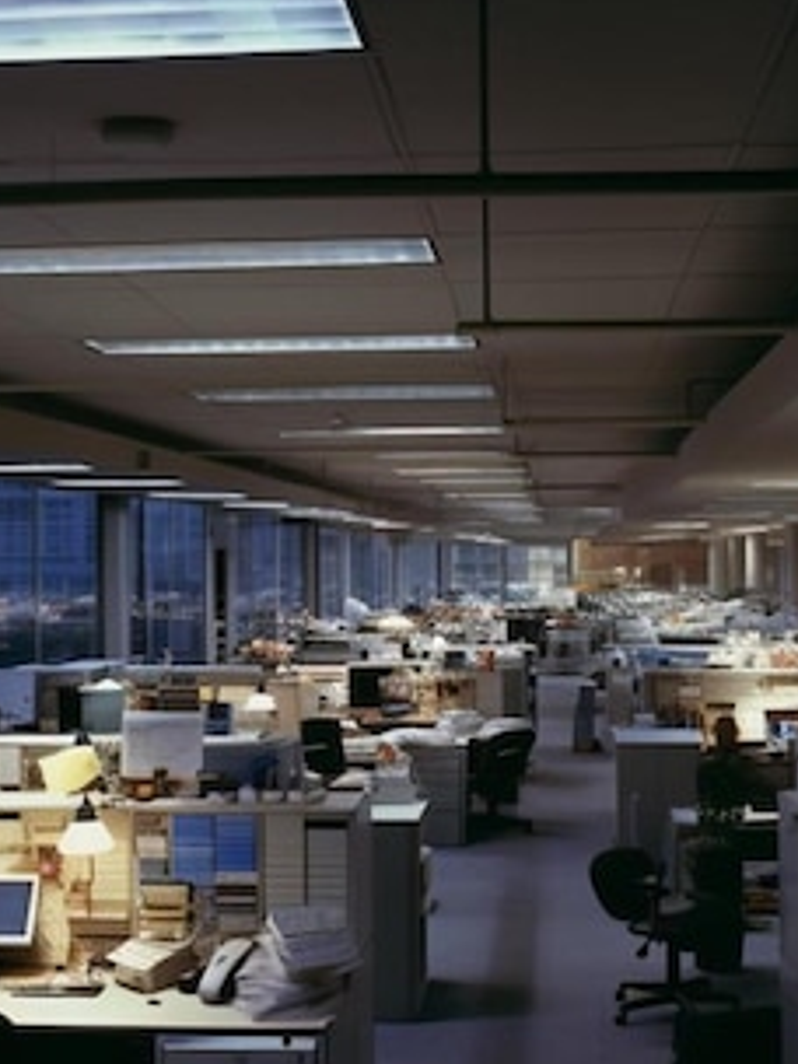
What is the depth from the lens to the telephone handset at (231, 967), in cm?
482.8
